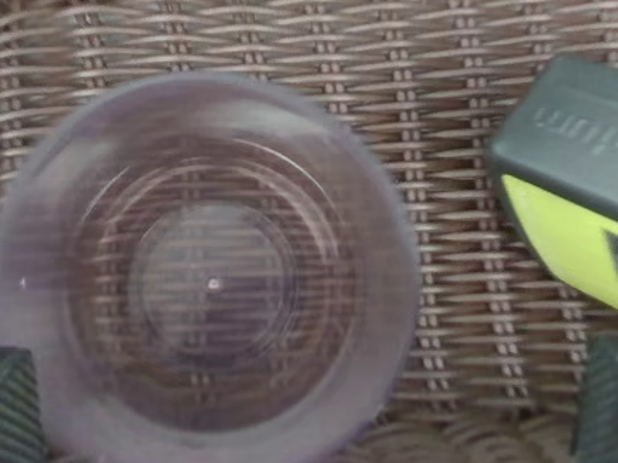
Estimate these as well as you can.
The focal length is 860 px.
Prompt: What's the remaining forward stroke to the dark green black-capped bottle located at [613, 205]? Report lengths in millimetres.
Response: 67mm

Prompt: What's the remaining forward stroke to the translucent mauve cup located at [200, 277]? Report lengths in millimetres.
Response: 105mm

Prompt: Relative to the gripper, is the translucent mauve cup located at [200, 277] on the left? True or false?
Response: true

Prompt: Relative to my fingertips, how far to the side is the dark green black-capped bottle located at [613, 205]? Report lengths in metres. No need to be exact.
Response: 0.07m right

